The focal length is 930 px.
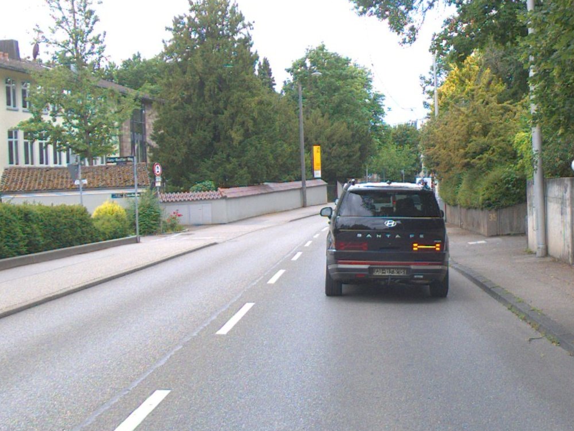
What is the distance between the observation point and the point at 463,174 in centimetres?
3158

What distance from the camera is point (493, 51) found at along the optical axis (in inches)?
894

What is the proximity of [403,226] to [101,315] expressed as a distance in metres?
4.70

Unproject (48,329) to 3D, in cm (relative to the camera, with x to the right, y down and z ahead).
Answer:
(-318, 146, 1293)

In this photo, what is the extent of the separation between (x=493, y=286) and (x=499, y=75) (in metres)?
60.3

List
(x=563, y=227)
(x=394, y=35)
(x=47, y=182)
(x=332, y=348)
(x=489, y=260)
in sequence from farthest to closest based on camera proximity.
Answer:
(x=47, y=182)
(x=394, y=35)
(x=489, y=260)
(x=563, y=227)
(x=332, y=348)

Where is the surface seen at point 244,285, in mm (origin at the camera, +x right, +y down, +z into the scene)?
(-760, 1228, 17350)

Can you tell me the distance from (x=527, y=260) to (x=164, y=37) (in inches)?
1831

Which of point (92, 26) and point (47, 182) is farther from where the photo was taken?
point (92, 26)

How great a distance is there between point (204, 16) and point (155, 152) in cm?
903

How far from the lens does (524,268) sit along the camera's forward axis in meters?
18.5

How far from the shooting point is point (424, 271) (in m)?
13.1

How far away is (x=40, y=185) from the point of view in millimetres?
45507

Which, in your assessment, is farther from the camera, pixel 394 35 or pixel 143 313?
pixel 394 35

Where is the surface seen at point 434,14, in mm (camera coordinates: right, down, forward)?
(3609, -4711, 22516)

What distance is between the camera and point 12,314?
1462cm

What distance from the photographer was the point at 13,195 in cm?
4383

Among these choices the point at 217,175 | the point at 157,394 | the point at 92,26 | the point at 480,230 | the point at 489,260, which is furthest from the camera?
the point at 217,175

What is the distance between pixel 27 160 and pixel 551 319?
4617 centimetres

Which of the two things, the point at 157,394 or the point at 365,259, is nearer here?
the point at 157,394

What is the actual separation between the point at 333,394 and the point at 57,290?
11733 millimetres

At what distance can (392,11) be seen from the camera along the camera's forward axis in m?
22.3

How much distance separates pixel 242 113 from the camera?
5944cm
